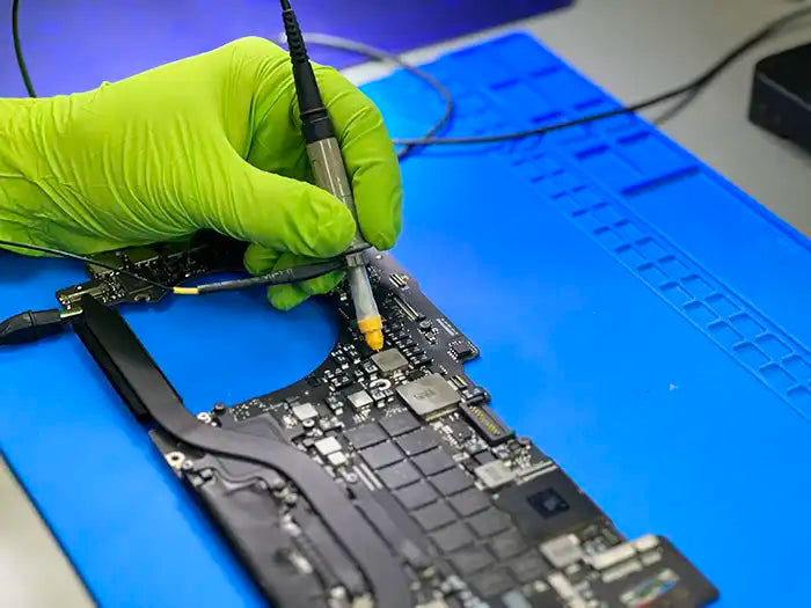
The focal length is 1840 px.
width of the soldered component at (429, 396): 0.7 inches
the soldered component at (429, 396) max extent: 0.9 inches
the board connector at (488, 423) real-world length: 0.8 inches
the black object in background vs the soldered component at (429, 396) closest: the soldered component
